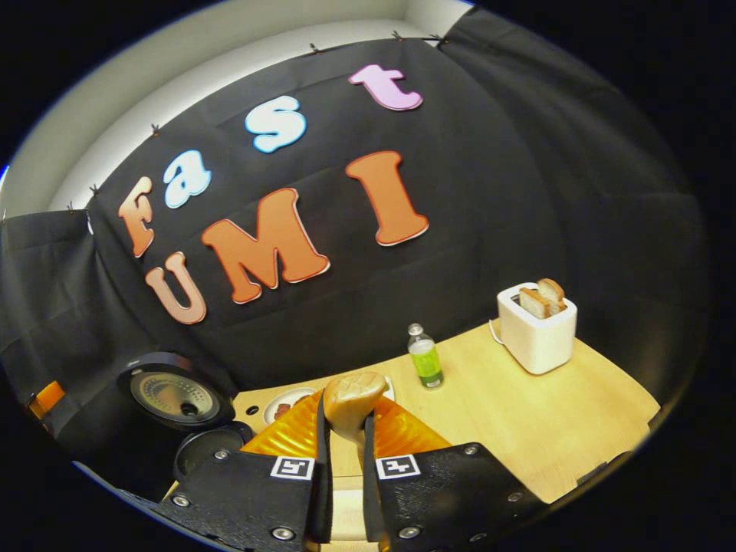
Of the pair the spot at 173,351 and the spot at 180,371, the one farther out is the spot at 173,351.
Of the pair the spot at 254,254 and the spot at 517,298, the one farther out is the spot at 254,254.
Of the pair the spot at 310,330 and the spot at 517,359, the one farther out is the spot at 310,330.
The camera sees the spot at 221,154 at a depth of 24.3 in.
The distance from the spot at 221,154 to the spot at 180,371 is 29.5 in.
